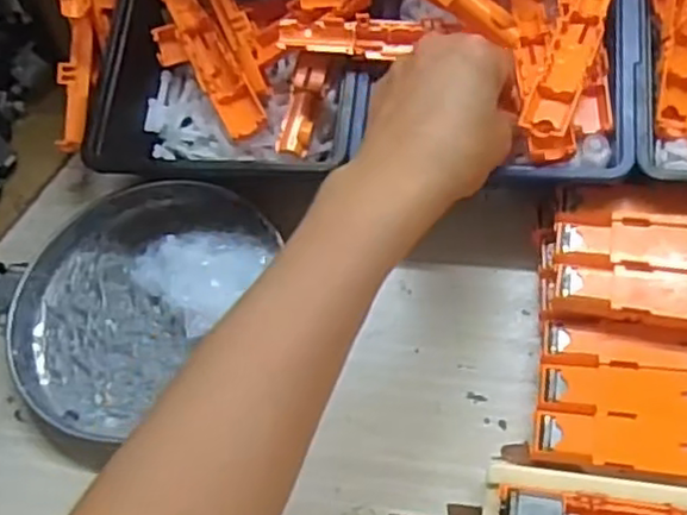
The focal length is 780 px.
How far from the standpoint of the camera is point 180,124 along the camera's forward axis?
0.472 metres

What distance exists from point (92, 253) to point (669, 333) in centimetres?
32.1

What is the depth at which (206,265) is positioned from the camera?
1.428ft

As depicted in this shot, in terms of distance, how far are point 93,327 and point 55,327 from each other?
2.1cm

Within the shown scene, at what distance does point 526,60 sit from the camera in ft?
1.342

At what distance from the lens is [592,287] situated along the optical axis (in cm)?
36.5

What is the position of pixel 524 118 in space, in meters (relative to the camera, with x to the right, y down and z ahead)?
(0.090, -0.069, 0.371)

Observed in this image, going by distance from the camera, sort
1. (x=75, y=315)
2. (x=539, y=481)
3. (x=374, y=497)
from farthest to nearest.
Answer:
(x=75, y=315), (x=374, y=497), (x=539, y=481)

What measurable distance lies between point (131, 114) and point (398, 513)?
0.269m

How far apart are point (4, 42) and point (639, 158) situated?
40.0 centimetres

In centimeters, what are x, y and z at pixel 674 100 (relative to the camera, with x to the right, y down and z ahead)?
(17.2, -8.1, 37.9)

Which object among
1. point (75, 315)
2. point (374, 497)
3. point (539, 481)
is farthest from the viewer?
point (75, 315)

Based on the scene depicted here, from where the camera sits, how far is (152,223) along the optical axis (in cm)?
47.1

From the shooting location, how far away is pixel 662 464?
340 mm

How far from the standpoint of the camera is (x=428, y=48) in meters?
0.338

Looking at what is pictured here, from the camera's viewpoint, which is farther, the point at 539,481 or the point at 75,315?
the point at 75,315

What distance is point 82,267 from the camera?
18.42 inches

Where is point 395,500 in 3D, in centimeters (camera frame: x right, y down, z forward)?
(2.7, 11.6, 37.9)

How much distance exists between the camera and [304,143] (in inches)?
17.35

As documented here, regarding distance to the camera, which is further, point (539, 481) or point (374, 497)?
point (374, 497)

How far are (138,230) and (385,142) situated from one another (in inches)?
8.21
